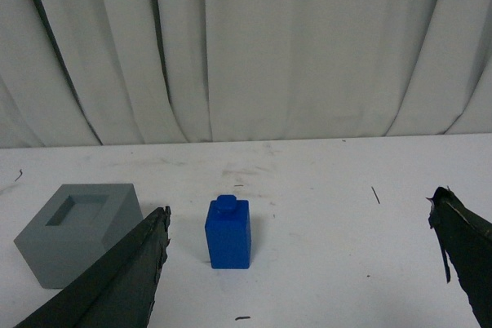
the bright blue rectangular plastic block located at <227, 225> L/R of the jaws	Left.
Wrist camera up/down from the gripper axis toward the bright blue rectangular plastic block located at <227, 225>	Down.
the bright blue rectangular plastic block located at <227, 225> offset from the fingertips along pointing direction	17.8 centimeters.
